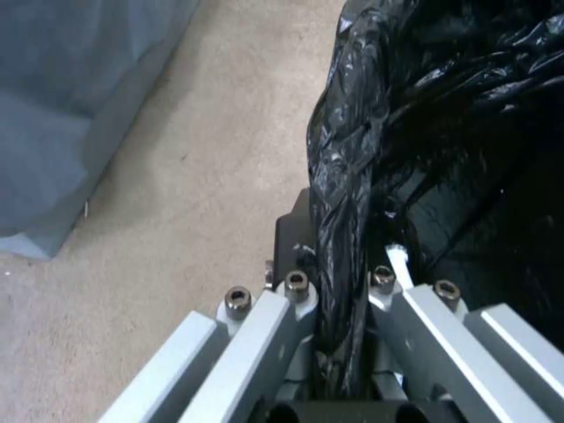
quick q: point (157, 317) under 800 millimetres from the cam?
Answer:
Yes
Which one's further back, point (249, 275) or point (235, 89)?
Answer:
Point (235, 89)
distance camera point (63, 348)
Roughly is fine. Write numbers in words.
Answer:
Three hundred ninety-four millimetres
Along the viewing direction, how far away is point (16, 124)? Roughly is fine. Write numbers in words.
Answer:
Two hundred ninety-three millimetres
